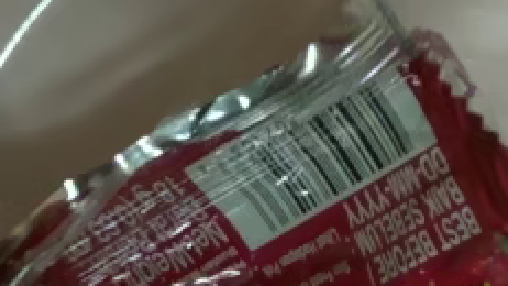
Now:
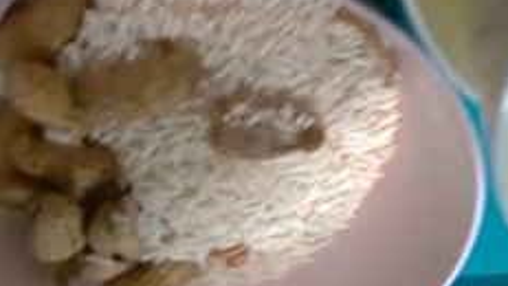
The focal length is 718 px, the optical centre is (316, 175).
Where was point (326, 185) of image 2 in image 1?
out of view
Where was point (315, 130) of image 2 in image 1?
out of view
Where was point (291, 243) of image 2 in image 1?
out of view
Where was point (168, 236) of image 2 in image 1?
out of view
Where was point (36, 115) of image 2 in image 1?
out of view
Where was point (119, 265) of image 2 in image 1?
out of view
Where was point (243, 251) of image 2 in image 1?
out of view
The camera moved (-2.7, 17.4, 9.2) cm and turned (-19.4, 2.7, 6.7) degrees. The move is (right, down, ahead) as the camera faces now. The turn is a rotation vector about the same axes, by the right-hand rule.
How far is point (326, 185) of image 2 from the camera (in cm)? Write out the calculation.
Same point in image 1: out of view, so can't triangulate
Estimated depth ≈ 18.0 cm
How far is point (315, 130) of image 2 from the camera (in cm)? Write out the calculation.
Same point in image 1: out of view, so can't triangulate
Estimated depth ≈ 16.5 cm
